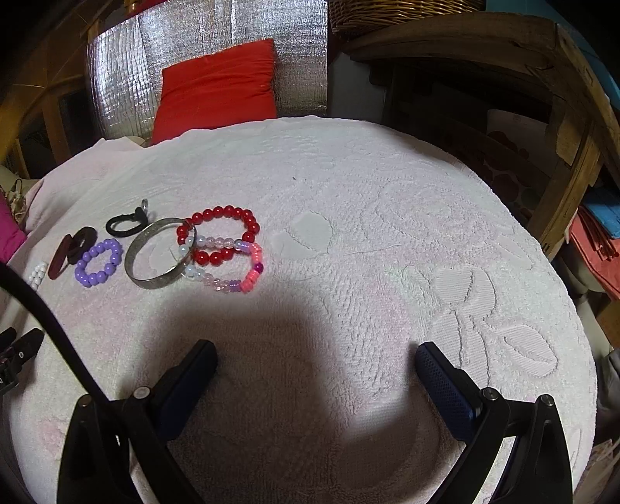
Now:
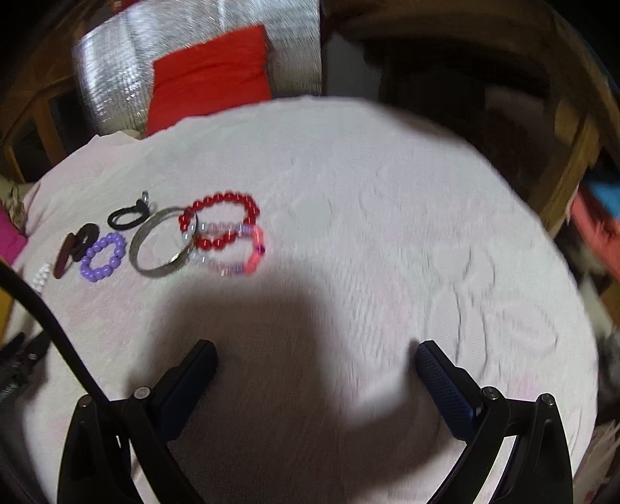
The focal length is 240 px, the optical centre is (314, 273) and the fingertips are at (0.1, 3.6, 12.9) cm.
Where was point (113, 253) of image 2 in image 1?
[108, 260]
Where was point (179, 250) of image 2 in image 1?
[175, 262]
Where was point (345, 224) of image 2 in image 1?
[346, 244]
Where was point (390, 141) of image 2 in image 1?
[393, 163]
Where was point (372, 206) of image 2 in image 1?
[373, 227]
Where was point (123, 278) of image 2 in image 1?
[117, 285]
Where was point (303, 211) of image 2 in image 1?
[304, 230]
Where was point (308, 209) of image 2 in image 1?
[309, 227]
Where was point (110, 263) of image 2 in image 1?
[105, 269]
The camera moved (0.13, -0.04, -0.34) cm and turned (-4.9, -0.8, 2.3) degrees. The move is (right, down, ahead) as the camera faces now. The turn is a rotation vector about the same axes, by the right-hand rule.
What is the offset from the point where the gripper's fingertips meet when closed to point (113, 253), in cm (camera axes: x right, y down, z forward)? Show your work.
Match in image 1: (108, 260)
Lens distortion: too large to triangulate
Depth ≈ 15.3 cm
Right of the camera ≈ -17.5 cm
Down from the camera ≈ -1.7 cm
From the fingertips = (right, down, depth) - fingertips = (-17.5, -1.7, 15.3) - (0.1, 3.6, 12.9) = (-17.6, -5.3, 2.4) cm
If I closed now, would that point be between the fingertips? no
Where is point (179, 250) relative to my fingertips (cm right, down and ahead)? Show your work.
Match in image 1: (175, 262)
Lens distortion: too large to triangulate
Depth ≈ 15.0 cm
Right of the camera ≈ -9.5 cm
Down from the camera ≈ -1.6 cm
From the fingertips = (right, down, depth) - fingertips = (-9.5, -1.6, 15.0) - (0.1, 3.6, 12.9) = (-9.6, -5.2, 2.1) cm
If I closed now, would that point be between the fingertips? no
